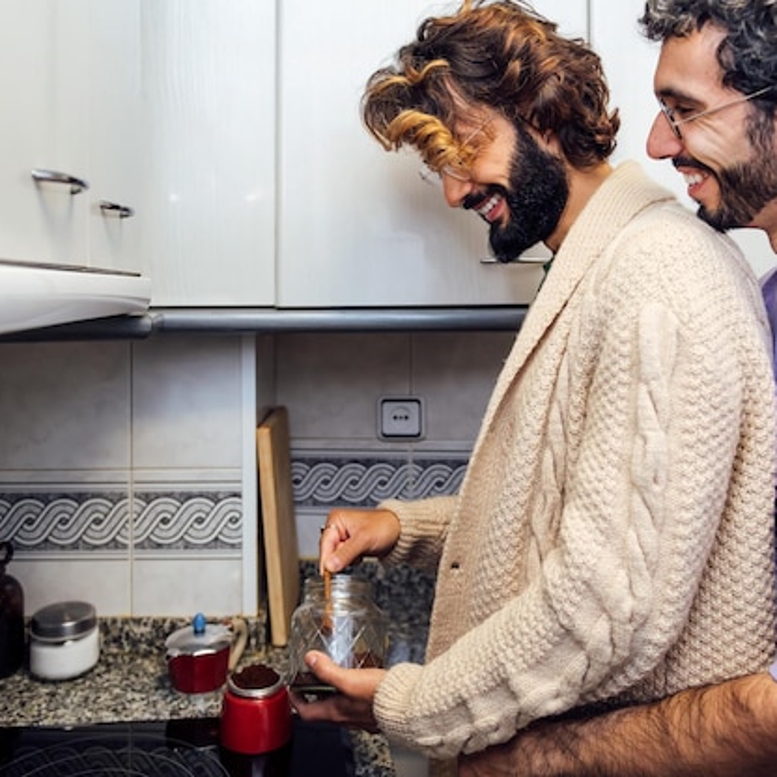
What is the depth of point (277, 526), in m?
1.453
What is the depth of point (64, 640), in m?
1.346
